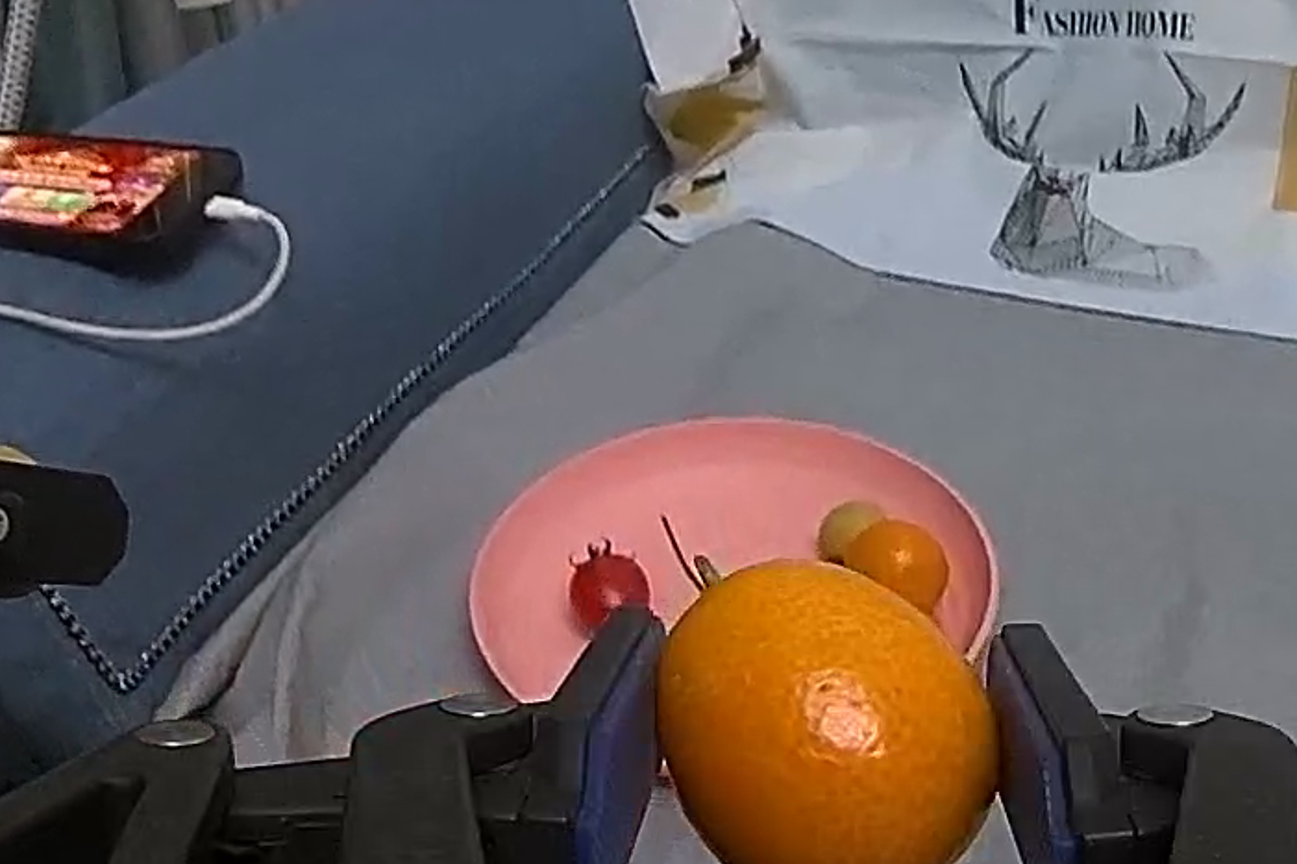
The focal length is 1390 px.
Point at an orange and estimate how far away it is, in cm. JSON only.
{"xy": [827, 744], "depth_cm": 11.8}
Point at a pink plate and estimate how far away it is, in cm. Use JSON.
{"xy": [746, 485], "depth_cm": 58.7}
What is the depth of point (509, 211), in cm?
69.2
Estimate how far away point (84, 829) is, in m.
0.079
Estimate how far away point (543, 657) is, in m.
0.498
